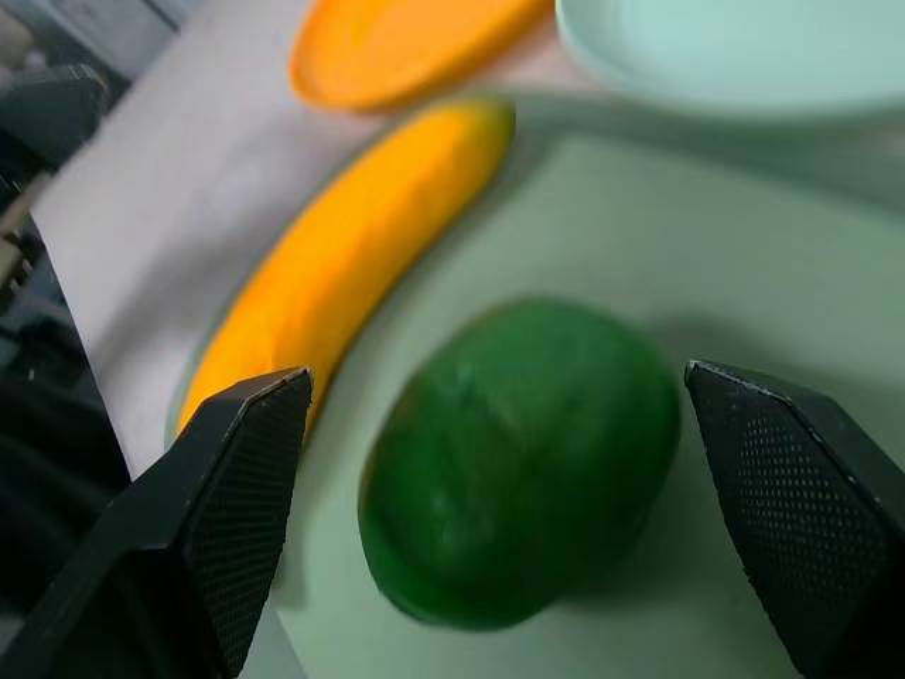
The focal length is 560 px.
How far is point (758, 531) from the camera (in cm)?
7.8
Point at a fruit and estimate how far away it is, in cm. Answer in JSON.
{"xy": [521, 456], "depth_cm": 8.7}
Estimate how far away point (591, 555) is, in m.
0.10
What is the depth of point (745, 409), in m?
0.08
